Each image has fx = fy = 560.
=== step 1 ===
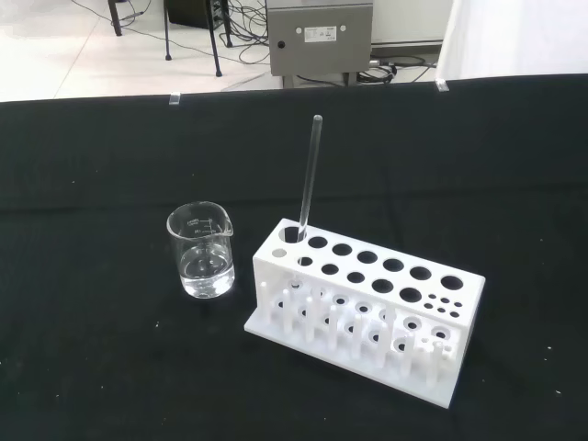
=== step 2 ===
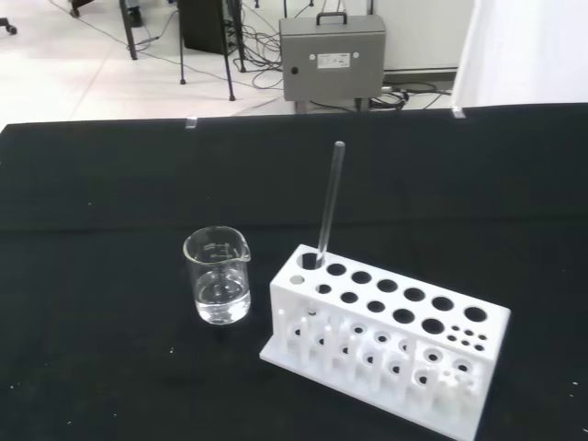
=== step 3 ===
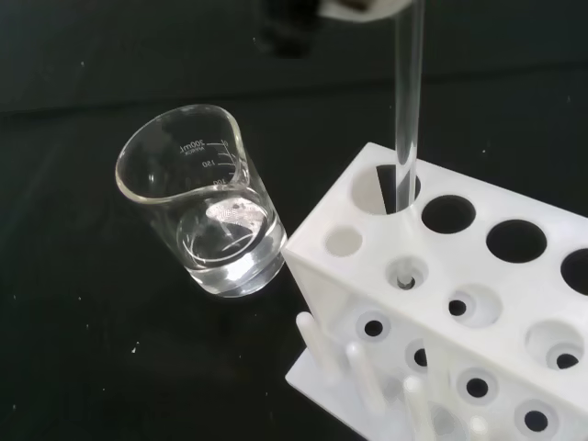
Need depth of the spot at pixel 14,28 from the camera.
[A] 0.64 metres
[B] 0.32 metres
A
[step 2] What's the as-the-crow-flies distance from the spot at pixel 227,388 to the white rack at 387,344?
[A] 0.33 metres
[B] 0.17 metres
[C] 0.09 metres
B
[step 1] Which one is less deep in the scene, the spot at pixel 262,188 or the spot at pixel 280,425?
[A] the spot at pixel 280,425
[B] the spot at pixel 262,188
A
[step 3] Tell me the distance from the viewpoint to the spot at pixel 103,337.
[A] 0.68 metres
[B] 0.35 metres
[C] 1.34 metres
B
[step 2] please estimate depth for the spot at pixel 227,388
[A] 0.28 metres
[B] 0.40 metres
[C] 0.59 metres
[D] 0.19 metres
C
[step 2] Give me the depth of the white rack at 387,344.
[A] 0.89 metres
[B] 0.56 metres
B
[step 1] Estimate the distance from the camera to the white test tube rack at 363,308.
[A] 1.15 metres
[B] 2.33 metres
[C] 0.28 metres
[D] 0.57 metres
D
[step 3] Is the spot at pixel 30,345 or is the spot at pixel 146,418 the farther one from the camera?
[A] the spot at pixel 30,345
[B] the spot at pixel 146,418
A
